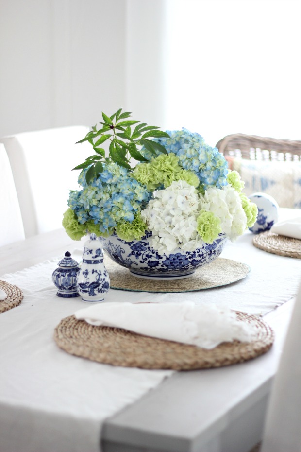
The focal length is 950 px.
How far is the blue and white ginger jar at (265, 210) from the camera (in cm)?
261.5
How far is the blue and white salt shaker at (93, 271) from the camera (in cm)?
198.8
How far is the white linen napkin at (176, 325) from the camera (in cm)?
174.8
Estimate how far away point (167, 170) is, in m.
2.061
